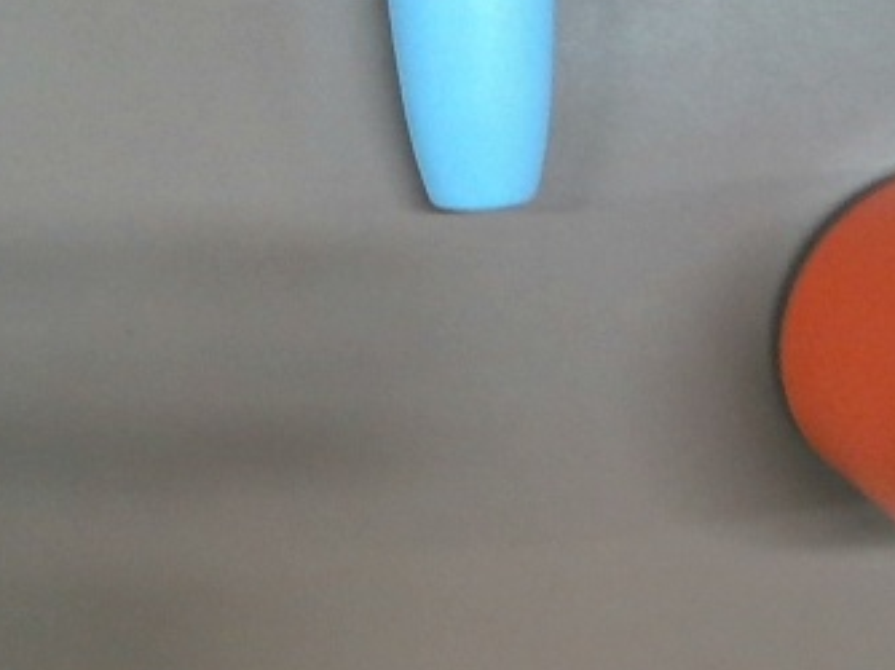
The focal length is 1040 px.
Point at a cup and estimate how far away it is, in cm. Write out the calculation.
Pixel: (475, 84)
Edge pixels: (400, 89), (553, 89)
Size in pixels = 553 − 400 = 153 px
Actual size ≈ 7.1 cm
Distance from the camera = focal length × actual size / size in pixels = 1040 × 7.1 / 153 = 48.3 cm
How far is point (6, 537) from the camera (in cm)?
60.5
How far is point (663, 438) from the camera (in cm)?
57.9
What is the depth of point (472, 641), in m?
0.618
